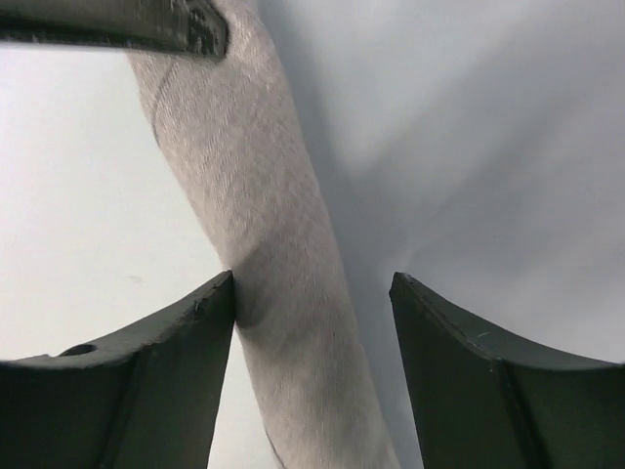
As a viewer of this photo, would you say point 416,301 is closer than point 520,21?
Yes

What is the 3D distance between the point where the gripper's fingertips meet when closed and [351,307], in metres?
0.026

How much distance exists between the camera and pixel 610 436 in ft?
0.142

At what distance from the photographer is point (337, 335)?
154mm

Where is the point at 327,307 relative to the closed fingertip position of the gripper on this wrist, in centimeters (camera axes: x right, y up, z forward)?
(0.6, -1.2, 0.3)

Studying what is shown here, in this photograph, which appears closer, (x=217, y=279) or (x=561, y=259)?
(x=217, y=279)

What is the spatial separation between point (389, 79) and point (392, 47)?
0.044 feet

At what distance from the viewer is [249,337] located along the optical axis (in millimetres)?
156

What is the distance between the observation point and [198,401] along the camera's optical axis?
0.338 feet

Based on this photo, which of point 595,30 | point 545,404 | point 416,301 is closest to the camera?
point 545,404

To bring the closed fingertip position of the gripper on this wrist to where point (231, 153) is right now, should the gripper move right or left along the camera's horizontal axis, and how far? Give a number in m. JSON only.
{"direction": "left", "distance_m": 0.032}

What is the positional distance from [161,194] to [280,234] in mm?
93

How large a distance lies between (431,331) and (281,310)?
6.7cm

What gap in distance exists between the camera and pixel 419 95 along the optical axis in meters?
0.165

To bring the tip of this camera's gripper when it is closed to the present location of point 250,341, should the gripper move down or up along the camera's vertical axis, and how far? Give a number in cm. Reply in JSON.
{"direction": "down", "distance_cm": 2.7}

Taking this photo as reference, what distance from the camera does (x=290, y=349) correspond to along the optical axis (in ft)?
0.495

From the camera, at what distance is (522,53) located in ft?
0.495

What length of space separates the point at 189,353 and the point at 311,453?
0.088 metres

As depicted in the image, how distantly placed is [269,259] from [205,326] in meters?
0.047

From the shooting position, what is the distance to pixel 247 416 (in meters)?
0.212

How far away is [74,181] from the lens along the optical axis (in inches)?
8.69

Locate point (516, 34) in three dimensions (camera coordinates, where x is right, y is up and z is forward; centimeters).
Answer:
(8.1, 8.0, 15.0)

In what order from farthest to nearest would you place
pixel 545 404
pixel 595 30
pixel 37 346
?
pixel 37 346
pixel 595 30
pixel 545 404

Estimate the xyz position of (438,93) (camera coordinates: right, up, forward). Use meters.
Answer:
(0.053, 0.060, 0.162)

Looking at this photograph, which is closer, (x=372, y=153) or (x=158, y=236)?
(x=372, y=153)

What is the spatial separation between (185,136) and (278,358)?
0.317ft

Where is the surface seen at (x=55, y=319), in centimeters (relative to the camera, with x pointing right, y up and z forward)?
(-16.7, -5.6, 24.2)
